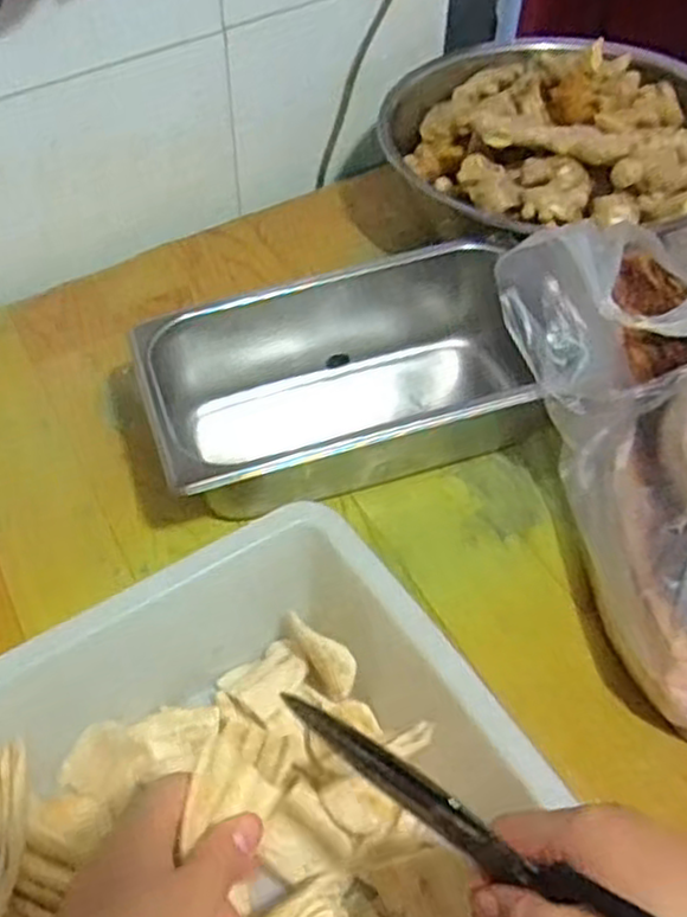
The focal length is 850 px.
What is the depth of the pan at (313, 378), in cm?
68.0
